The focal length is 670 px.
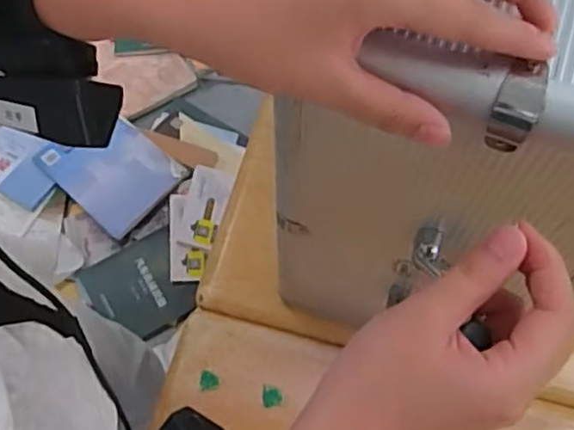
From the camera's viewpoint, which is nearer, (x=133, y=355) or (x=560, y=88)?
(x=560, y=88)

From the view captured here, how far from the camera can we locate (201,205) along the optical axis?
1.341m

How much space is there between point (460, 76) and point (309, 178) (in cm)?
26.1

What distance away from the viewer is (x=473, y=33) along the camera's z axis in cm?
25.2

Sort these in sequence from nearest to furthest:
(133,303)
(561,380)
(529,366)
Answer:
1. (529,366)
2. (561,380)
3. (133,303)

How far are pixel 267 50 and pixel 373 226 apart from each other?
0.306 meters

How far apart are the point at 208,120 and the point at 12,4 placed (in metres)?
1.215

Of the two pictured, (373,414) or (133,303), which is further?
(133,303)

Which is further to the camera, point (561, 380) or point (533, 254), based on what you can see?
point (561, 380)

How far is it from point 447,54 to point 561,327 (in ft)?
0.388

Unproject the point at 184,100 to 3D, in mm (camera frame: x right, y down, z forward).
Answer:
(-229, -256, 1492)

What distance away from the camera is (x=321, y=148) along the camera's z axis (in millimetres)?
513

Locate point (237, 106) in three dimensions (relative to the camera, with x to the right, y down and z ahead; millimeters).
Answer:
(-112, -243, 1494)

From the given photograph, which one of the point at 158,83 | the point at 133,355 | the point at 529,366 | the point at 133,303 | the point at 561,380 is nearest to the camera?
the point at 529,366

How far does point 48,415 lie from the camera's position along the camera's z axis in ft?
1.256

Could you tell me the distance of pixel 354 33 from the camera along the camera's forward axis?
0.249 metres

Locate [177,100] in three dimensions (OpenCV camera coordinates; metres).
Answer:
(-0.243, -0.255, 1.487)

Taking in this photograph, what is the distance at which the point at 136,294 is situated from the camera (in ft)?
4.258

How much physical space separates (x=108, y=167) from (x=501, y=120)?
122.0 centimetres

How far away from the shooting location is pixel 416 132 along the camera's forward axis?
27.5 centimetres

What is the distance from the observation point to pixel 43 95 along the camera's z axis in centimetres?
28.5

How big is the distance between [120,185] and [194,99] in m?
0.265

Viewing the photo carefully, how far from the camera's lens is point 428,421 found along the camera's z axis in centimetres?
26.6
